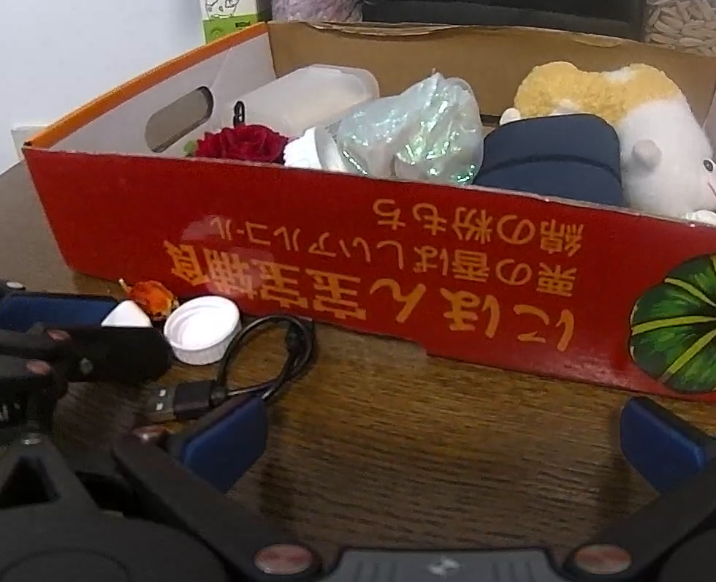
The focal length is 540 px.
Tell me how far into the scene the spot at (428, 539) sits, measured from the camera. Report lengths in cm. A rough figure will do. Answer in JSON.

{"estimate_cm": 14}

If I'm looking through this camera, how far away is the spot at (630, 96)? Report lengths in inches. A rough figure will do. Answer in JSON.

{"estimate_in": 10}

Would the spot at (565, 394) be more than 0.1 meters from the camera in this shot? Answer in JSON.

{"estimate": true}

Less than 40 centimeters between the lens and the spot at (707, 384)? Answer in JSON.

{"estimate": true}

